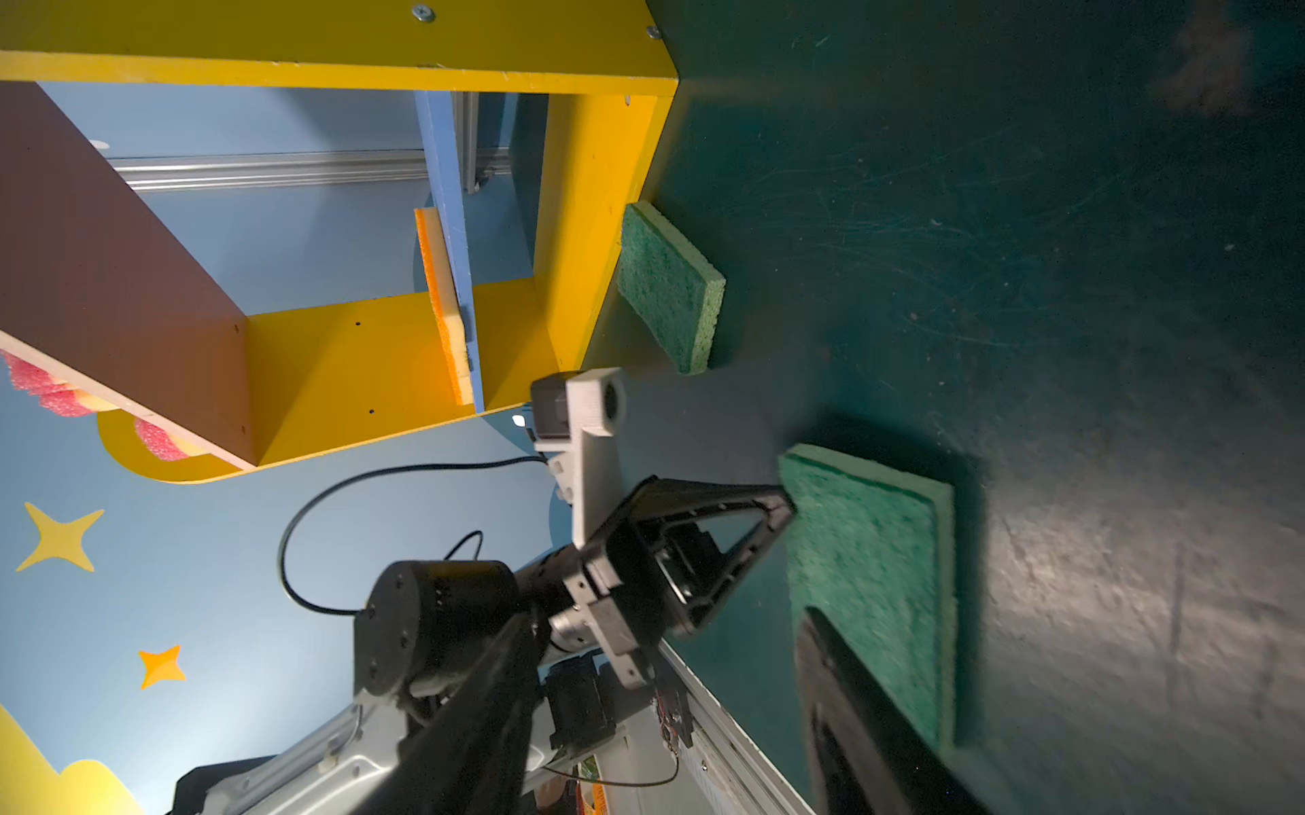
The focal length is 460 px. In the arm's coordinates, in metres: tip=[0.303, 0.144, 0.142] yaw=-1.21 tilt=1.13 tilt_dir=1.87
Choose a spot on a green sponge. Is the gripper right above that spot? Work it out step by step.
Green sponge: pixel (668, 281)
Spot straight below the gripper: (1025, 462)
Offset right in the picture ≈ -0.208 m
Offset up in the picture ≈ 0.014 m
Picture right, in the arm's axes = (cos(yaw), sin(yaw)) = (cos(-1.21), sin(-1.21)) = (0.353, -0.936)
Picture up, in the arm's axes = (-sin(yaw), cos(yaw)) = (0.936, 0.353)
Move = offset right * picture right + offset up * picture up = -0.208 * (0.353, -0.936) + 0.014 * (0.936, 0.353) = (-0.060, 0.200) m
New position = tip + move = (0.303, 0.144) + (-0.060, 0.200) = (0.243, 0.344) m
Distance to move = sqrt((-0.060)^2 + 0.200^2) = 0.209 m
Lined up (within 0.02 m)? 0.209 >= 0.02, so no
